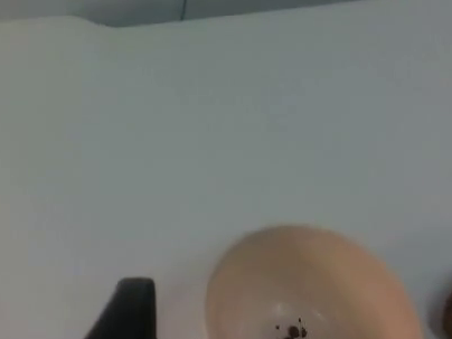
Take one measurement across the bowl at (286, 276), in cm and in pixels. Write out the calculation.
Real span ≈ 14.0 cm
Opposite edges: (206, 308), (413, 308)
Span in the image = 413 - 206 = 207 px
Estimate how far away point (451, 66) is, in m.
0.74
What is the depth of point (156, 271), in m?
0.54
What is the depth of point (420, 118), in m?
0.69
